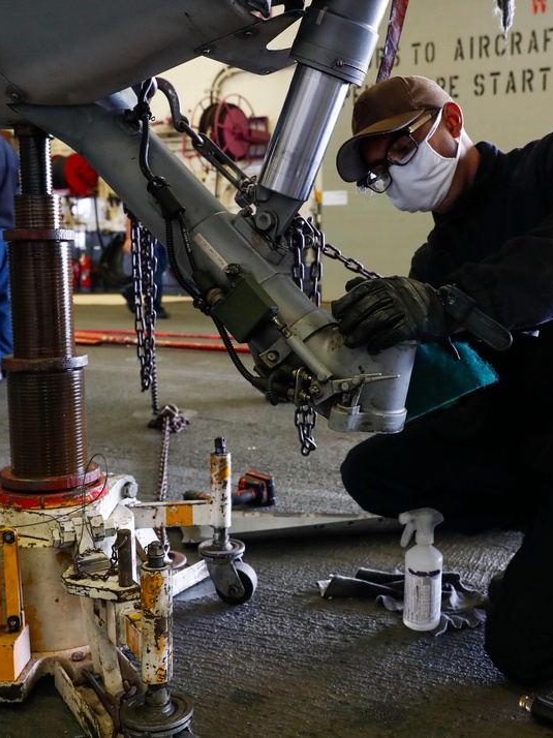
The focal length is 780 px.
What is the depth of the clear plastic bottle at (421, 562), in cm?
178.4
